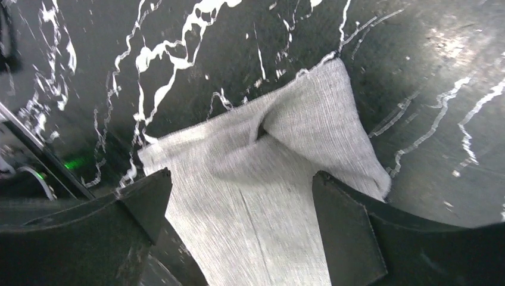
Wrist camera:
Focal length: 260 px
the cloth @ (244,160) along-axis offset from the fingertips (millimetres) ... 19
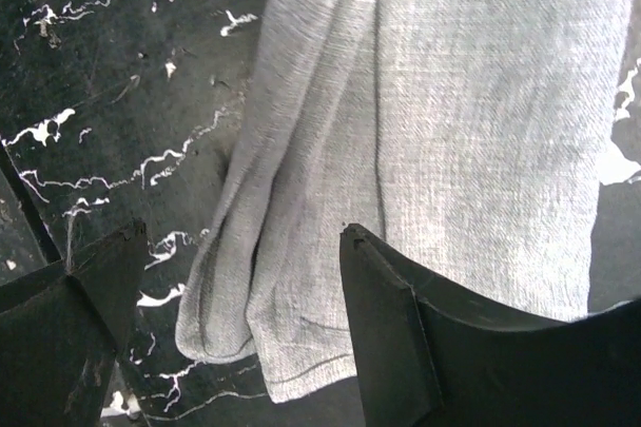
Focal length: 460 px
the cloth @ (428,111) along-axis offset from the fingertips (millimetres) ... 44
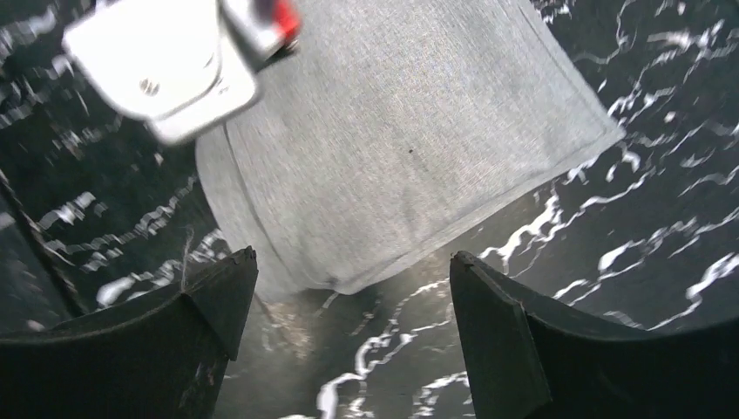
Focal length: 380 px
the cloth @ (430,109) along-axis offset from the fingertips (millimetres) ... 158
